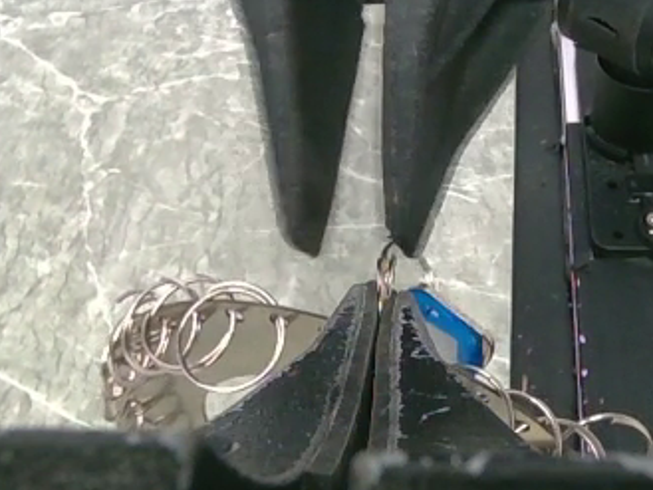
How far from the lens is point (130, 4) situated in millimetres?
709

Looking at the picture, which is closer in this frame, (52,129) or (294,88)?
(294,88)

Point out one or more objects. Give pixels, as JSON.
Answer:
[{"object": "key", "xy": [441, 324]}]

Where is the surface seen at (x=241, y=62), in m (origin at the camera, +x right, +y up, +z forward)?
(-0.067, 0.145, 0.624)

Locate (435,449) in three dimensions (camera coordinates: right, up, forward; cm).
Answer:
(1.1, -2.0, 7.6)

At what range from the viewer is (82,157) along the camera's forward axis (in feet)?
1.898

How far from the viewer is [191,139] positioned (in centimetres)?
57.0

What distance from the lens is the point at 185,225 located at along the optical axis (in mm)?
514

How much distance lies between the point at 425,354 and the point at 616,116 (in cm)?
38.7

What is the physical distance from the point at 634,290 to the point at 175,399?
0.254 metres

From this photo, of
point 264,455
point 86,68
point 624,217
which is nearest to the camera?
point 264,455

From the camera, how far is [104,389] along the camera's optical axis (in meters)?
0.439

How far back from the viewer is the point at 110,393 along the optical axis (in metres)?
0.434

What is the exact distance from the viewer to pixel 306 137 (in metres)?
0.166

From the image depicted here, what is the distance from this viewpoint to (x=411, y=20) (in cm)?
14.4

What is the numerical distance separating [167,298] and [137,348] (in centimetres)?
3.2

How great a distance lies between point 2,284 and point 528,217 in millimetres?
329

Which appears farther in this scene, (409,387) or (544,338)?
(544,338)
